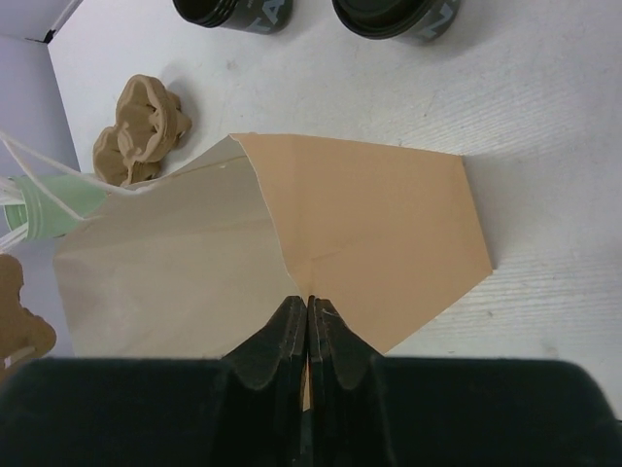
The spot at pixel x=93, y=304 further away than the spot at pixel x=131, y=82?
A: No
B: Yes
Answer: A: No
What is the distance between the camera and the spot at pixel x=192, y=416?
A: 0.017 meters
B: 0.004 meters
C: 0.009 meters
D: 0.034 meters
Answer: D: 0.034 meters
Say how far the spot at pixel x=131, y=82 is from the spot at pixel x=573, y=207.
A: 0.325 meters
B: 0.545 meters
Answer: B: 0.545 meters
Depth estimate for the spot at pixel x=562, y=267, please.
A: 0.854 meters
B: 0.315 meters
C: 1.407 meters
D: 0.519 meters
Answer: B: 0.315 meters
